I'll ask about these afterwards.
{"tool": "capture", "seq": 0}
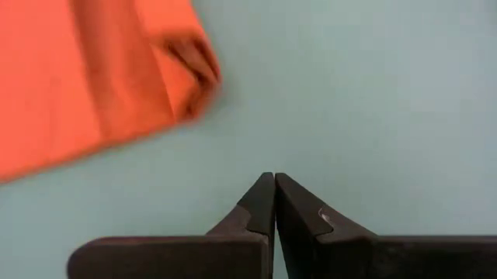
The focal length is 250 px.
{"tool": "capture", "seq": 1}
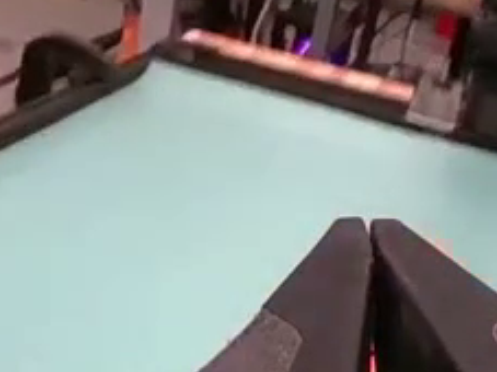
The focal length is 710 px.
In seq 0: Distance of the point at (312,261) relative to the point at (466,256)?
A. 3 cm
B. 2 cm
A.
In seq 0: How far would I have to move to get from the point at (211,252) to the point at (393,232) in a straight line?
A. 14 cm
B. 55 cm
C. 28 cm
A.
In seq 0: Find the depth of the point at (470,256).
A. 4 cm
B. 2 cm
A.
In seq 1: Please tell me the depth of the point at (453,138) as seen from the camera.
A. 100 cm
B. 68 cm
B.
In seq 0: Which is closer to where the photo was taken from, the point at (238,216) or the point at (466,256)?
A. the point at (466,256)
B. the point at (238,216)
A.
